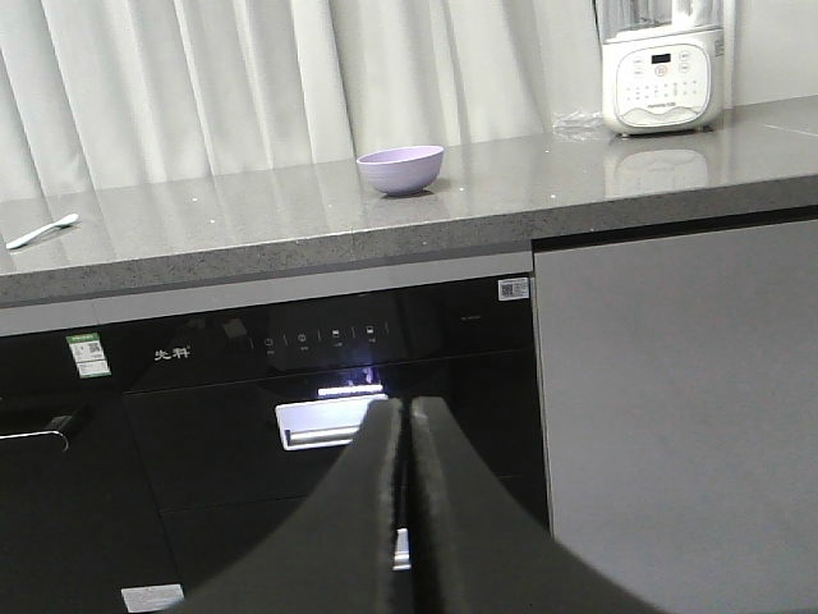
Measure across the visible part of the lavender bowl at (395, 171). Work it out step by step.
True span ≈ 11.2 cm
Endpoints: (363, 175), (438, 167)
Span in pixels = √((438 − 363)² + (175 − 167)²) = 75 px
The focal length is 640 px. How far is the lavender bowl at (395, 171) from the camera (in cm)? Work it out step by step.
Distance from the camera = focal length × true span / span in pixels = 640 × 11.2 / 75 = 95.6 cm
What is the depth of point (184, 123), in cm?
140.8
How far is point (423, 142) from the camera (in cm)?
140.8
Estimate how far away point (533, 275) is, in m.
0.842
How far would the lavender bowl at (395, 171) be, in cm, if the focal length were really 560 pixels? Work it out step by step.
Distance from the camera = focal length × true span / span in pixels = 560 × 11.2 / 75 = 83.6 cm
